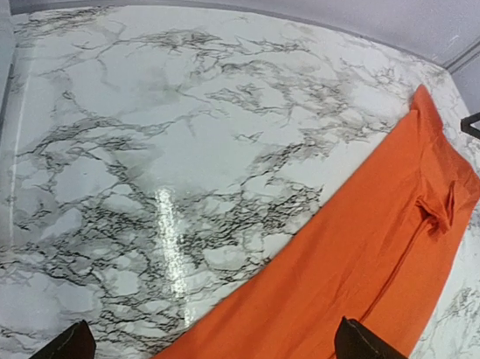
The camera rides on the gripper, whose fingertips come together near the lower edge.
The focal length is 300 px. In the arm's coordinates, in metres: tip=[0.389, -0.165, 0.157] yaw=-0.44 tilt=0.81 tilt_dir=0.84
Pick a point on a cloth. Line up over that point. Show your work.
Cloth: at (370, 261)
Spot straight below the gripper: (164, 310)
Offset right in the picture ~ 0.225 m
Offset up in the picture ~ 0.036 m
Picture right, in the arm's axes = (cos(yaw), sin(yaw)) = (cos(-0.44), sin(-0.44)) = (0.905, -0.426)
Picture up, in the arm's axes = (-sin(yaw), cos(yaw)) = (0.426, 0.905)
Move = offset right * picture right + offset up * picture up = 0.225 * (0.905, -0.426) + 0.036 * (0.426, 0.905) = (0.219, -0.063) m
New position = tip + move = (0.389, -0.165) + (0.219, -0.063) = (0.608, -0.228) m
Distance to move = sqrt(0.219**2 + (-0.063)**2) = 0.228 m
Lined up before the move (within 0.02 m)? 0.228 >= 0.02, so no
